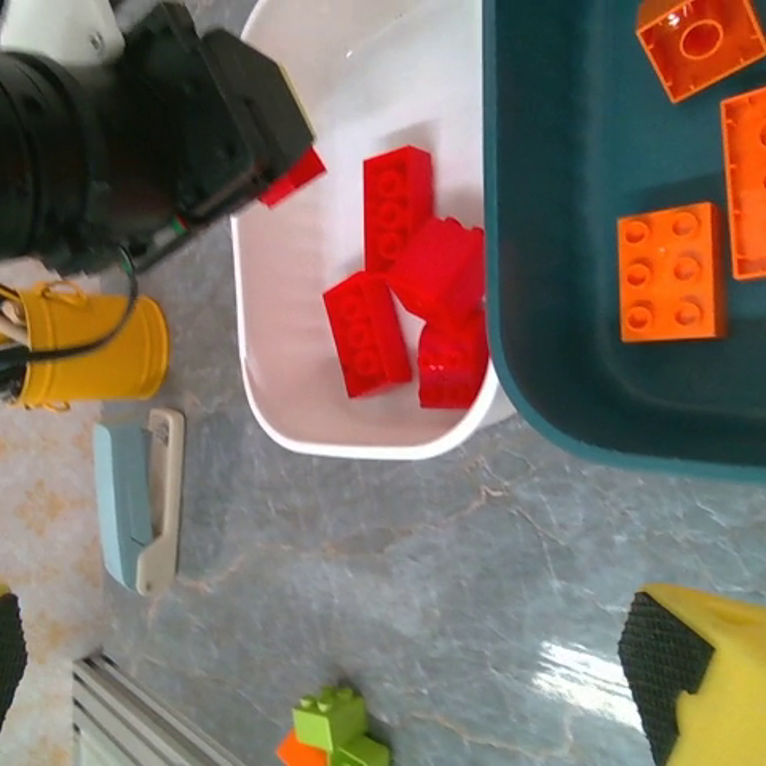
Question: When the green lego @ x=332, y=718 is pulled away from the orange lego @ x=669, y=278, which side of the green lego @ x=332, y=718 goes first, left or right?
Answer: left

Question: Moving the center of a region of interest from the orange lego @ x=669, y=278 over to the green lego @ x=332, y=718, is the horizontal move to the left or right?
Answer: left

